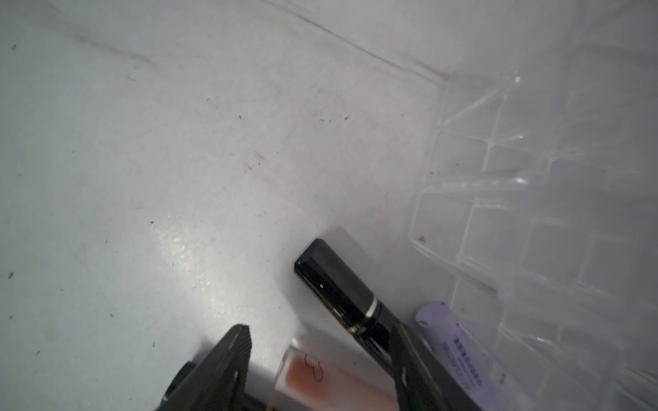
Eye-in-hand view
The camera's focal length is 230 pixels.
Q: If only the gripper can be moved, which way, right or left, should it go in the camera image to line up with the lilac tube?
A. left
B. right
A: B
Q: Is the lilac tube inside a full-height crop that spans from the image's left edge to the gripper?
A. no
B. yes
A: A
